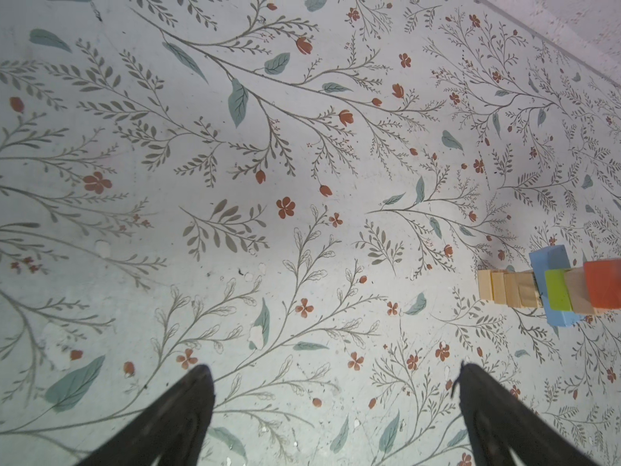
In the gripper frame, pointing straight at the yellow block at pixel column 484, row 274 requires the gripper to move down.
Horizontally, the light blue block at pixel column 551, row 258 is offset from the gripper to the right.
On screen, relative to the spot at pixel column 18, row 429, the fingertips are higher.
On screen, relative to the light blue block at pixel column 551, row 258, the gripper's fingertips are lower.
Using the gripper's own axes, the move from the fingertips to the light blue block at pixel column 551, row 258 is 18.2 cm to the right, 3.2 cm down and 12.6 cm forward.
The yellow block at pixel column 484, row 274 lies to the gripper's right.
